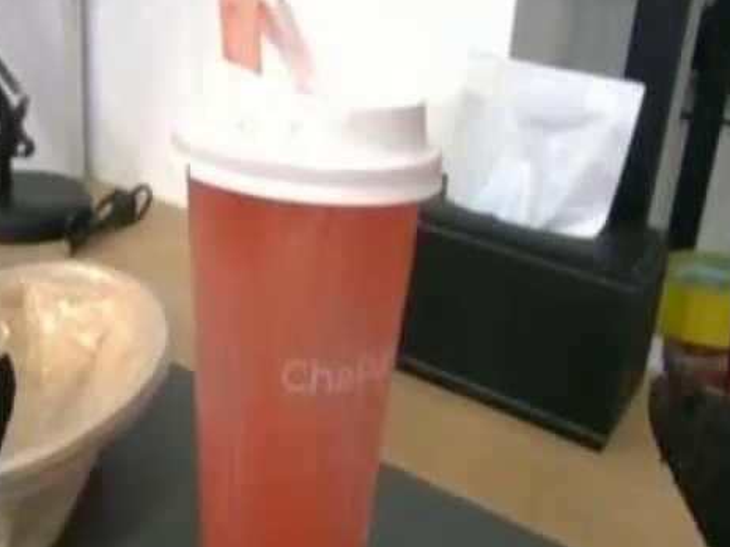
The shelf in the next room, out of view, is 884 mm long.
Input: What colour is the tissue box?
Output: Black
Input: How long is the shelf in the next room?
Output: 884 mm
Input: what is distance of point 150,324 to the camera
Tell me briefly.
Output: Depth: 42.7 cm.
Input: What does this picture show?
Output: A tall red cup with a white lid stands on a desk, with a tissue box behind it and a pale bowl-shaped container to the left.
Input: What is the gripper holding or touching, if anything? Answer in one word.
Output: Nothing
